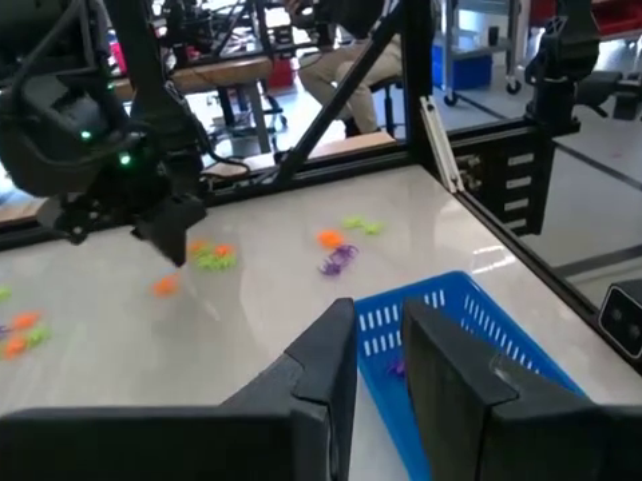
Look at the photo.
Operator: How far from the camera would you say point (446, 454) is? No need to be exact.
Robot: 73 mm
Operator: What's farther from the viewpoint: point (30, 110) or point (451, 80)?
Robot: Point (451, 80)
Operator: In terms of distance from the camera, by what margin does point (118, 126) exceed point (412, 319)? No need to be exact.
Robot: 271 mm
